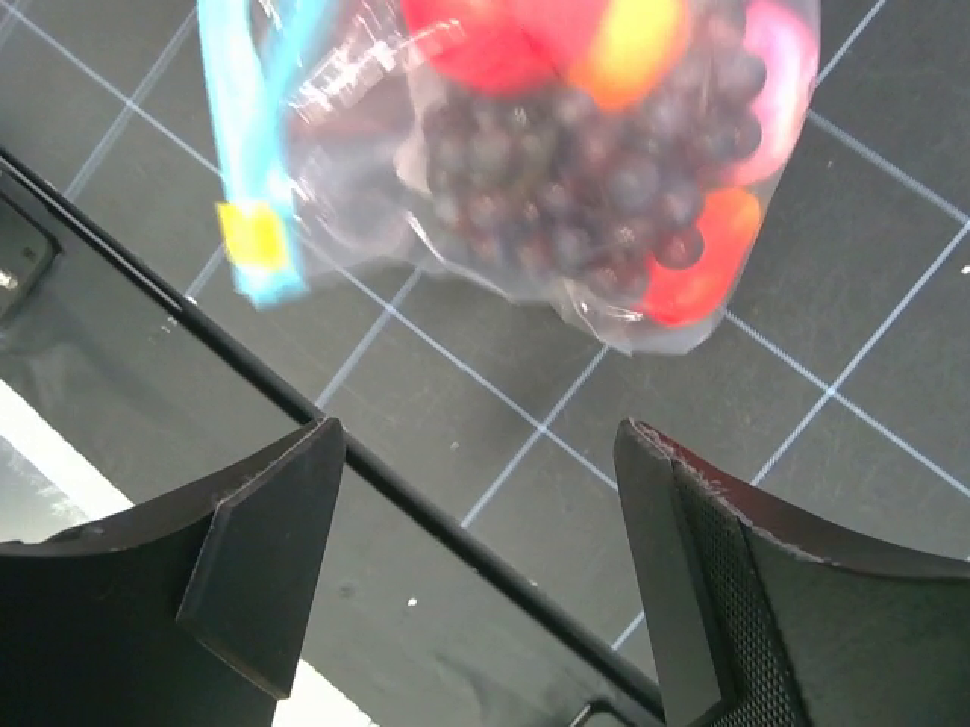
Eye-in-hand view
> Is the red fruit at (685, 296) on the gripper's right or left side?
right
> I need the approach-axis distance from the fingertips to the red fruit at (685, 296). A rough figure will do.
115 mm
